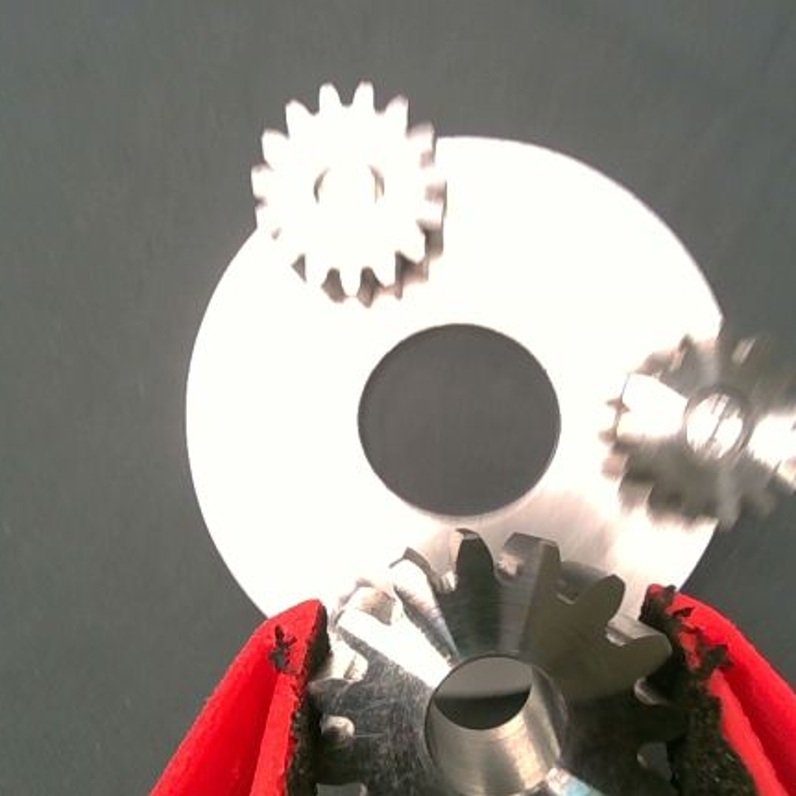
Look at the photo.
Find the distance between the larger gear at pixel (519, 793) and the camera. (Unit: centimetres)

7.6 centimetres

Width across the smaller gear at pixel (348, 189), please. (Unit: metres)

0.044 metres

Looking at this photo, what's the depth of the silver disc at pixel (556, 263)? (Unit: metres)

0.181 metres

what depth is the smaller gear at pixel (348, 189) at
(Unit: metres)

0.155 metres

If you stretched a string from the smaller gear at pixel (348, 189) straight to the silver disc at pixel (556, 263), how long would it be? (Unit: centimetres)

5.7 centimetres

